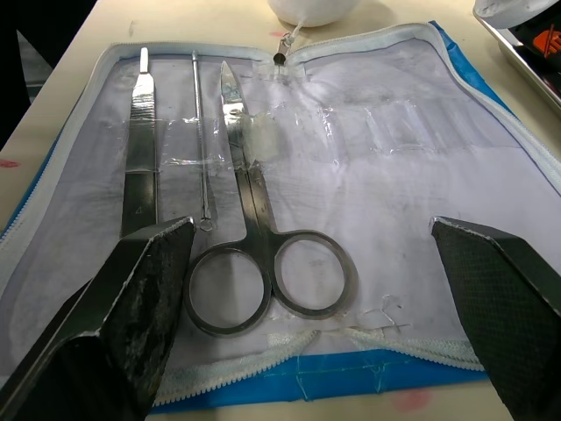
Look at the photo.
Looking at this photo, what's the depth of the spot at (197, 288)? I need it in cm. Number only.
9.1
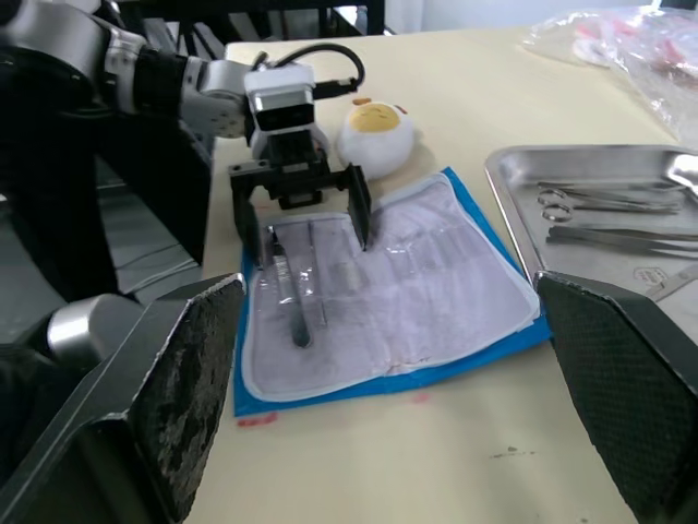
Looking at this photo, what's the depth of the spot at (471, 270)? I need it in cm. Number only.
28.5
